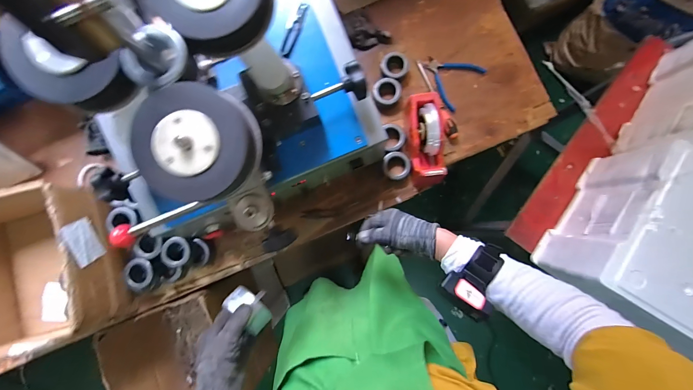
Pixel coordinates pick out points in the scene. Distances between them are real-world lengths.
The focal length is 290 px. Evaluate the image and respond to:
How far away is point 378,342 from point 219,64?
0.540m

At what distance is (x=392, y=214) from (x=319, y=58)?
31.7cm

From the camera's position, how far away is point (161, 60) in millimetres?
329

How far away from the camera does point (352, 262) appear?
124.4cm

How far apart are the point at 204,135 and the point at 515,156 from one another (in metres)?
1.110

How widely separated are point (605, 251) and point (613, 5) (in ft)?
3.277

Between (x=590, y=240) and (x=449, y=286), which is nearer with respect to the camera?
(x=449, y=286)

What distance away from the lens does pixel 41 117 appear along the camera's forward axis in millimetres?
734

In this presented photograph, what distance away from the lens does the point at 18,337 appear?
71.4 centimetres

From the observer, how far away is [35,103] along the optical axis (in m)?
0.726

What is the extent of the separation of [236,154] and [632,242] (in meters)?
0.599

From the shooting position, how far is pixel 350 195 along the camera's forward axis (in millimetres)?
726

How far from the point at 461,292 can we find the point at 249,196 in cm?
32.2

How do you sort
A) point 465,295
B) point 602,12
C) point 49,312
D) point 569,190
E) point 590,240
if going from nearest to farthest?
point 465,295, point 590,240, point 569,190, point 49,312, point 602,12

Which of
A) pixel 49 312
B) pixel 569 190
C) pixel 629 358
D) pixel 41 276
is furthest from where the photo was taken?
pixel 41 276

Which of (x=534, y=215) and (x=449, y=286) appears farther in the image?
(x=534, y=215)

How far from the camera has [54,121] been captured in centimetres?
74.2

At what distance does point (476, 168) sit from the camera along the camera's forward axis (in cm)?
133.2

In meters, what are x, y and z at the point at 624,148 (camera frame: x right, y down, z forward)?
(0.574, -0.097, 0.600)

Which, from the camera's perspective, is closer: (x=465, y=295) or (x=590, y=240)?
(x=465, y=295)

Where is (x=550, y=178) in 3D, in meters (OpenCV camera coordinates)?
(0.453, -0.037, 0.648)

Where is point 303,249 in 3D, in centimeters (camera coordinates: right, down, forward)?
(-19.2, 24.2, 130.2)

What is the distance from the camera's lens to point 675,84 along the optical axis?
578 millimetres
